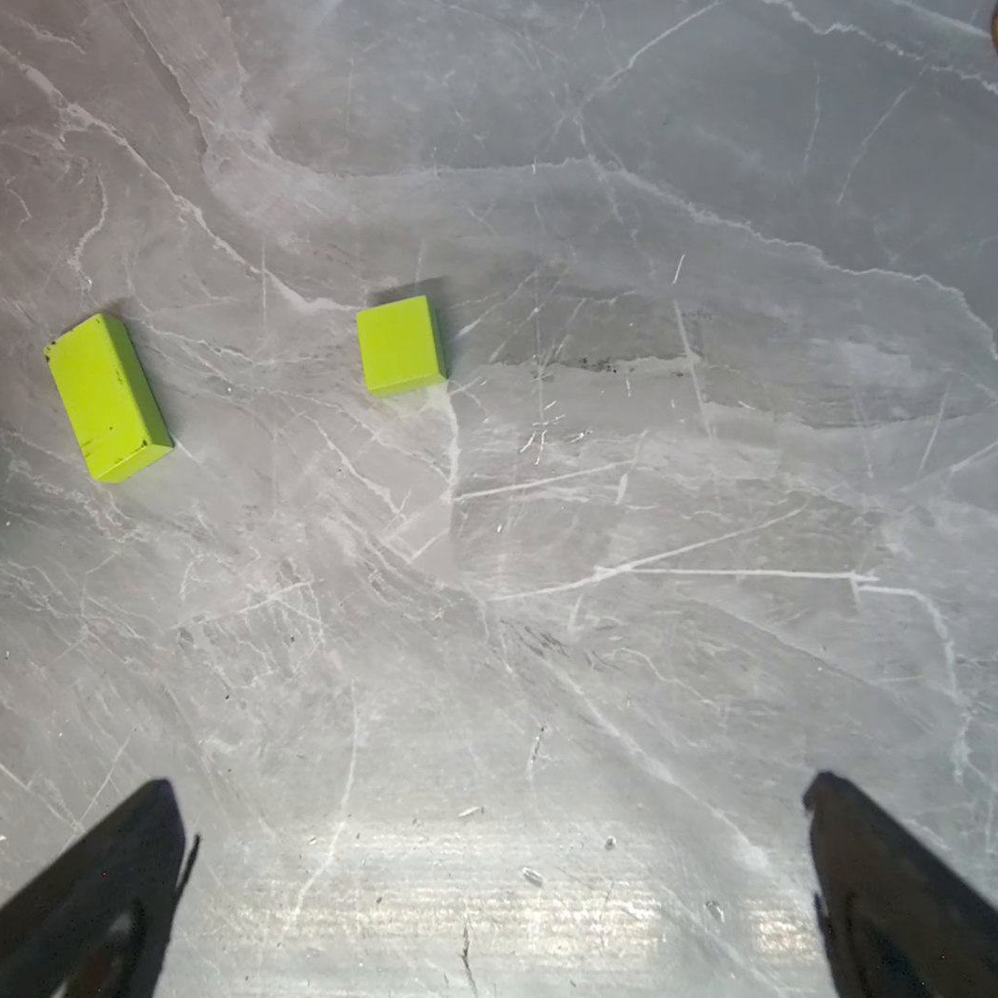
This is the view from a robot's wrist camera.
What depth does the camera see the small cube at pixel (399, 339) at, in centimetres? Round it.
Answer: 25 centimetres
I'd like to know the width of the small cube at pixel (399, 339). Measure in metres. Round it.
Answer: 0.03 metres
